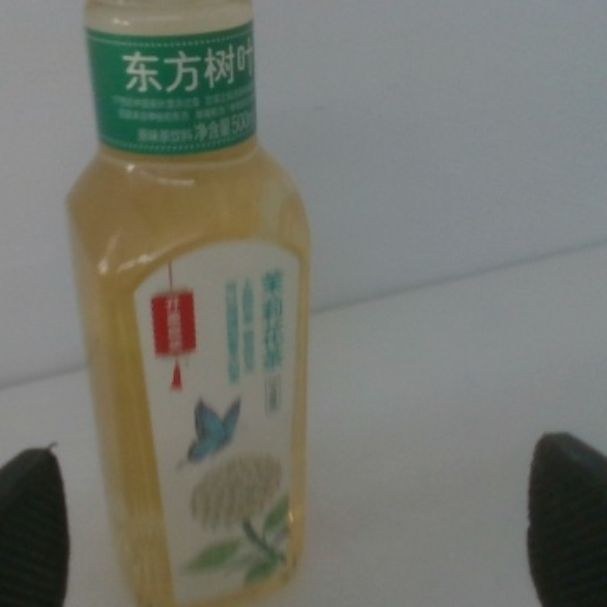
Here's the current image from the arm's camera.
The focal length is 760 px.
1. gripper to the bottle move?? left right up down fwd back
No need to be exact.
left by 2 cm, up by 3 cm and forward by 8 cm
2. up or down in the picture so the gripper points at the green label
up
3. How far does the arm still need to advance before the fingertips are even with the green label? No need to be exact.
8 cm
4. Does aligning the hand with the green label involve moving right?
nope
